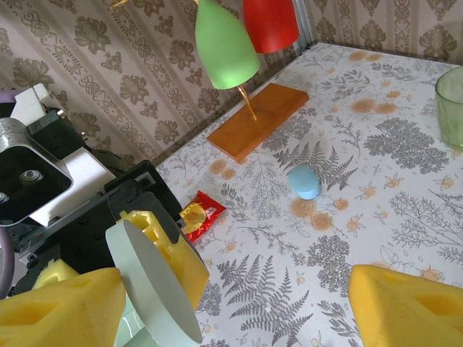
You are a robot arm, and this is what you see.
> If this photo were placed immediately to the left of another photo, would the blue rounded case seen at (304, 181) be closer to the join than to this photo's outer edge?
yes
> Is a right pan the correct fix for the blue rounded case seen at (304, 181) being off-centre?
yes
> Measuring the red snack wrapper's sideways offset from the gripper along the camera's left-to-right axis, is it positive or negative?
negative
